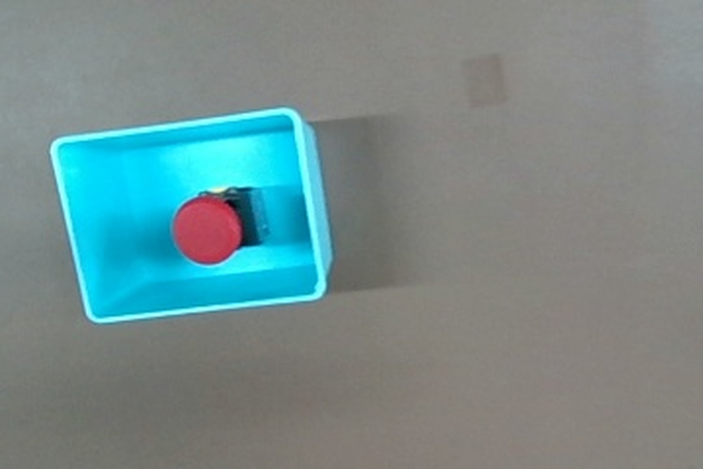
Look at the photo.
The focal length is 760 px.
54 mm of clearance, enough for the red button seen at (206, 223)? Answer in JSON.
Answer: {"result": true}
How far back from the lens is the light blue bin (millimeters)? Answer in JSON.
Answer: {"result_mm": 491}
